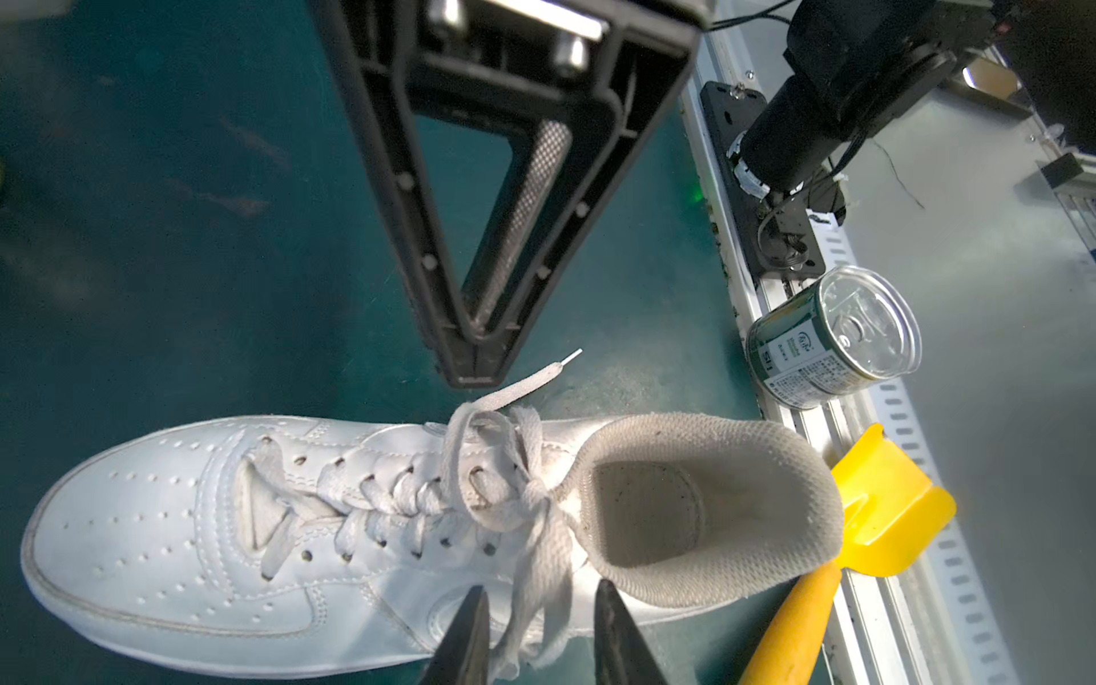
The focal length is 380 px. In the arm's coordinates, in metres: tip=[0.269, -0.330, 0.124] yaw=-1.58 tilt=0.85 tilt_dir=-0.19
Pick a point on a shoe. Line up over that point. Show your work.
Shoe: pixel (245, 546)
Where the gripper would land: (530, 595)
Gap right in the image ~ -0.087 m
Gap up in the image ~ 0.011 m
Image right, in the arm's axes = (cos(yaw), sin(yaw)) = (cos(-1.58), sin(-1.58)) = (-0.009, -1.000)
Image up, in the arm's axes = (-sin(yaw), cos(yaw)) = (1.000, -0.009)
Move = gap right * image right + gap up * image up = -0.087 * (-0.009, -1.000) + 0.011 * (1.000, -0.009) = (0.012, 0.087) m
Goal = tip + move = (0.269, -0.330) + (0.012, 0.087) = (0.281, -0.243) m
Length of the move = sqrt(0.012**2 + 0.087**2) = 0.088 m
Already lined up (within 0.02 m)? 0.088 >= 0.02, so no
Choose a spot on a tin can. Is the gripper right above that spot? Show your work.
Tin can: pixel (839, 338)
Where the gripper would land: (530, 595)
Gap right in the image ~ 0.195 m
Gap up in the image ~ 0.114 m
Image right, in the arm's axes = (cos(yaw), sin(yaw)) = (cos(-1.58), sin(-1.58)) = (-0.009, -1.000)
Image up, in the arm's axes = (-sin(yaw), cos(yaw)) = (1.000, -0.009)
Move = gap right * image right + gap up * image up = 0.195 * (-0.009, -1.000) + 0.114 * (1.000, -0.009) = (0.112, -0.196) m
Goal = tip + move = (0.269, -0.330) + (0.112, -0.196) = (0.381, -0.526) m
Length of the move = sqrt(0.112**2 + (-0.196)**2) = 0.226 m
Lined up (within 0.02 m)? 0.226 >= 0.02, so no
